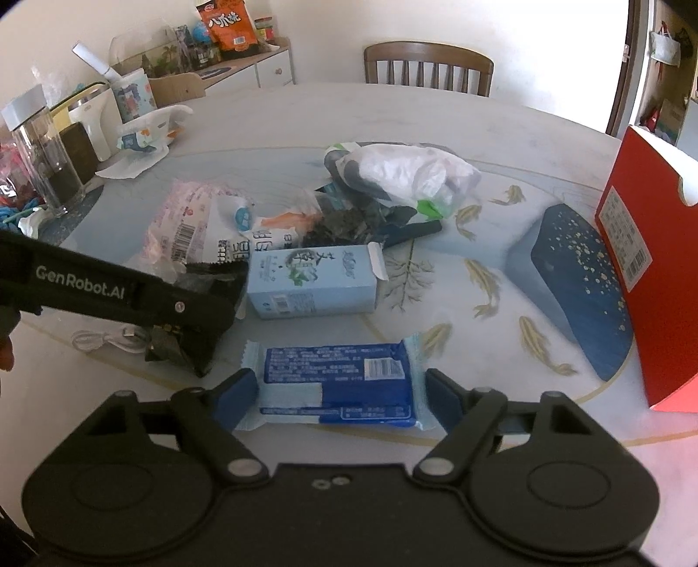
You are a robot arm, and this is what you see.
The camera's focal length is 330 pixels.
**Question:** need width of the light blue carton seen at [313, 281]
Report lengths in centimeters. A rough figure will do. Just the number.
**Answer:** 4

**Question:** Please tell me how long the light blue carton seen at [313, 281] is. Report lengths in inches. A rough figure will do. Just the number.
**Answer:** 3

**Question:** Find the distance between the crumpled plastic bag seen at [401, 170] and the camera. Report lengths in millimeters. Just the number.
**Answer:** 173

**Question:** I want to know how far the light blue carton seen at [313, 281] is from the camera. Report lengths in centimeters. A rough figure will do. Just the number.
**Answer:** 17

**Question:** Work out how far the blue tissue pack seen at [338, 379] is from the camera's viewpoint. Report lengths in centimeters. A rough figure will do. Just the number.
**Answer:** 14

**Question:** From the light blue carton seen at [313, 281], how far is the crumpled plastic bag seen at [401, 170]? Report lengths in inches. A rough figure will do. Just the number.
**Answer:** 3

